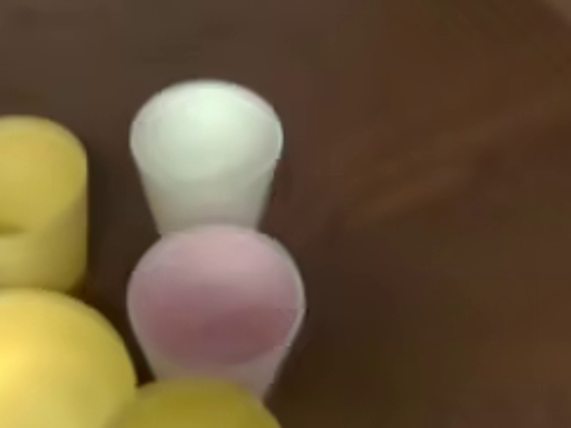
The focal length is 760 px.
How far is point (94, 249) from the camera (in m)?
0.45
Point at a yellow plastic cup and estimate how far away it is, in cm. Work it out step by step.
Location: (5, 174)
Opposite edges: (5, 118), (5, 286)
Span in the image = 286 - 118 = 168 px
Actual span ≈ 8.6 cm
Depth = focal length * actual span / span in the image = 760 * 8.6 / 168 = 38.9 cm
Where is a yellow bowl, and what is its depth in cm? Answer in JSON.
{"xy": [5, 380], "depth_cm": 39.3}
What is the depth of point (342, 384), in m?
0.40
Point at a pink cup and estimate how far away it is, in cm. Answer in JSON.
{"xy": [214, 286], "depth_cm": 38.1}
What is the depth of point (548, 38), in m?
0.59
